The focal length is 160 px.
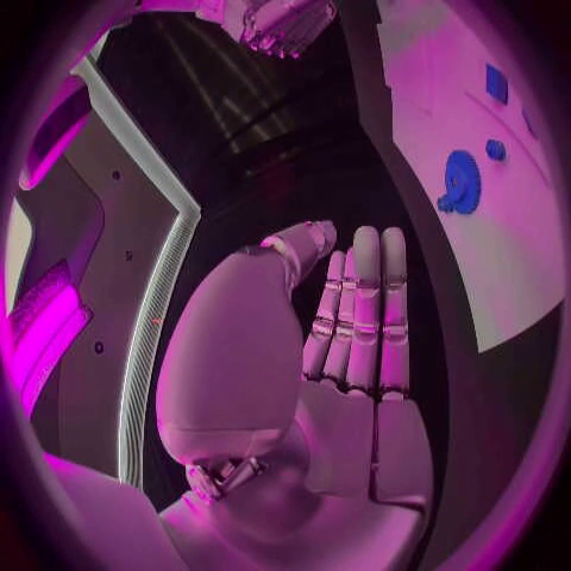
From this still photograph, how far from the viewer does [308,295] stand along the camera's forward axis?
609mm

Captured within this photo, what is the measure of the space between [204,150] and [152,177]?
1.835ft

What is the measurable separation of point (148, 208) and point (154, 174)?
11.92 inches

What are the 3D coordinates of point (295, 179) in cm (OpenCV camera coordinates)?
(5.6, -58.0, 100.6)

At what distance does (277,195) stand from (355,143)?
622 millimetres

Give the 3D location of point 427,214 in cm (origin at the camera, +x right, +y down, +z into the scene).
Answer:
(25.5, -10.3, 21.6)

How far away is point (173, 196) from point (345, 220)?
163.0 cm

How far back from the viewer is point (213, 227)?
1285 mm

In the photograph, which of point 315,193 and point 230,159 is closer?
point 315,193

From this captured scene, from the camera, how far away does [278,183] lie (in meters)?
1.069

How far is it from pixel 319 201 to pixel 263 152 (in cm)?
71.6

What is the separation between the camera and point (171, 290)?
126.7 cm

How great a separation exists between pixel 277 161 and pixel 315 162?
0.373 m

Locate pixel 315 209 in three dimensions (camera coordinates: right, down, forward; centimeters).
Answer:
(15.4, -32.7, 82.8)

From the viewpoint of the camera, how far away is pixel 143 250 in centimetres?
106.8

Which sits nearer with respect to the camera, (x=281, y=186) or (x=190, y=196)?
(x=281, y=186)

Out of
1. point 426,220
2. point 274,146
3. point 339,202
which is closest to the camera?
point 426,220

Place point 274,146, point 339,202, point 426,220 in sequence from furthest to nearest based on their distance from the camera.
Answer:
point 274,146 > point 339,202 > point 426,220

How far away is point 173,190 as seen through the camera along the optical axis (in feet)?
4.274

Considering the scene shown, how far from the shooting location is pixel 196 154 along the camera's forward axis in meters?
1.208

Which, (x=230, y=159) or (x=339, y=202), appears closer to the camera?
(x=339, y=202)

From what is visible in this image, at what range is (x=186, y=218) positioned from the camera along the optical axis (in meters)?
1.432

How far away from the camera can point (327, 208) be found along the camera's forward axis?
79.5cm
